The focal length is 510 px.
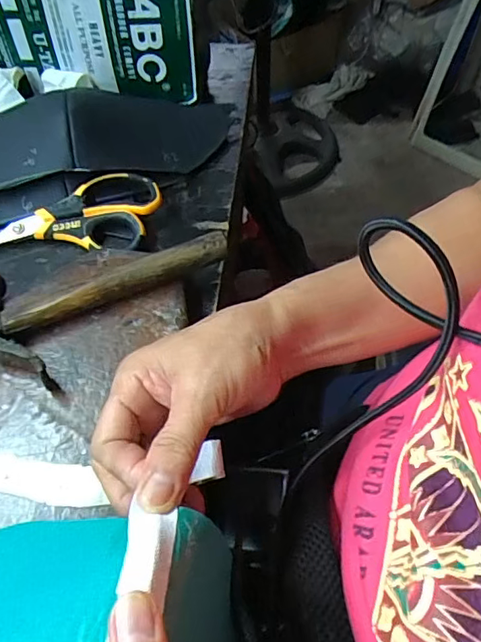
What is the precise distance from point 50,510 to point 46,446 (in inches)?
1.51

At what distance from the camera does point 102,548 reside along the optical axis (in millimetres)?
217

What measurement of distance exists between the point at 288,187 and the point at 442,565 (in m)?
1.391

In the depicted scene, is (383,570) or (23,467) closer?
(383,570)

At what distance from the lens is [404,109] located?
166.7 cm

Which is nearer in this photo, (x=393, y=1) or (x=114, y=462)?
(x=114, y=462)

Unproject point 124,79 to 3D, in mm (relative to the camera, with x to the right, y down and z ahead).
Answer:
(-119, -248, 515)

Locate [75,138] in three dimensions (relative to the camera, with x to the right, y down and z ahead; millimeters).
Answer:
(-138, -153, 421)

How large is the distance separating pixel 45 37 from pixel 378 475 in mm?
496

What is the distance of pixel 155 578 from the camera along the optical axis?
19.2 centimetres

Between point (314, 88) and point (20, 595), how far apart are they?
1.787 m

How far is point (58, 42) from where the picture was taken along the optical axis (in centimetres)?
49.1

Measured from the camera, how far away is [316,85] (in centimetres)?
171.1

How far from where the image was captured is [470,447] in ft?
0.681

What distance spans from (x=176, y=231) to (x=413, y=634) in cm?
32.8

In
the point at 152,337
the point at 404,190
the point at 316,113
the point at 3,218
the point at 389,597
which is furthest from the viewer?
the point at 316,113

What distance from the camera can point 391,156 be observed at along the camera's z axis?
1.554 m

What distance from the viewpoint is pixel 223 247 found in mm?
374

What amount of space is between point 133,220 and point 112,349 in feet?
0.420

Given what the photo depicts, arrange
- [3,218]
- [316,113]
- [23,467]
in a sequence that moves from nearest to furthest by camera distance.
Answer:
[23,467], [3,218], [316,113]

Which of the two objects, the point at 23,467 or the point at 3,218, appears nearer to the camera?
the point at 23,467

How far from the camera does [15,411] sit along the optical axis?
1.056 ft

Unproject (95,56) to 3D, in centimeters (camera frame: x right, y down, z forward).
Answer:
(-14.4, -26.3, 49.8)
